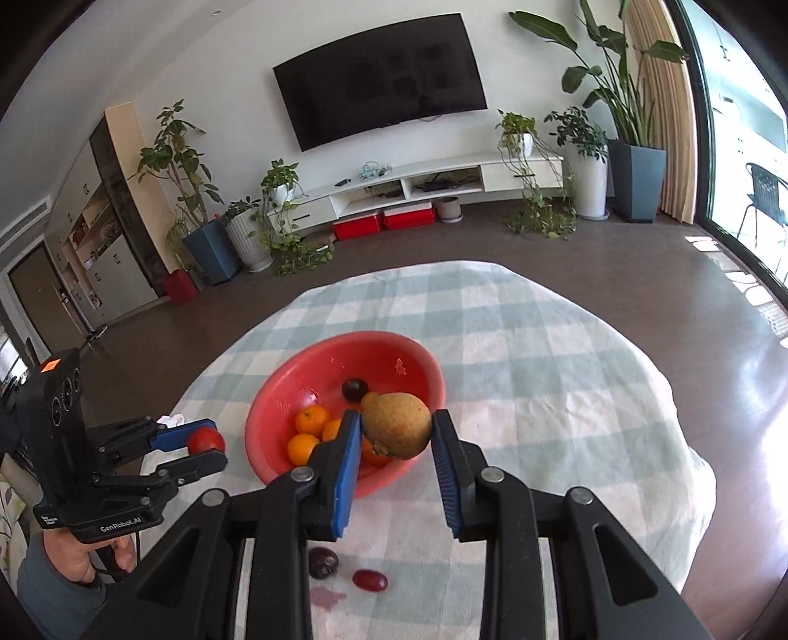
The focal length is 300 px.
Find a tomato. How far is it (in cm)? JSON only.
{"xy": [206, 439], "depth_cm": 17.9}
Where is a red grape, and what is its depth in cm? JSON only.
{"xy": [370, 580], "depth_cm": 17.2}
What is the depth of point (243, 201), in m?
2.055
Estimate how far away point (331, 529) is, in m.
0.066
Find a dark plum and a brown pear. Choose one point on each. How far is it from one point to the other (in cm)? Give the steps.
Dark plum: pixel (323, 562), depth ≈ 18.3 cm
Brown pear: pixel (397, 431), depth ≈ 11.2 cm
Gap in the image plane ≈ 14.9 cm
Depth gap = 18.3 - 11.2 = 7.1 cm
Straight-line distance = √(gap in the image plane² + depth gap²) = √(14.9² + 7.1²) = 16.5 cm
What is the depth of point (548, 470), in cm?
21.4
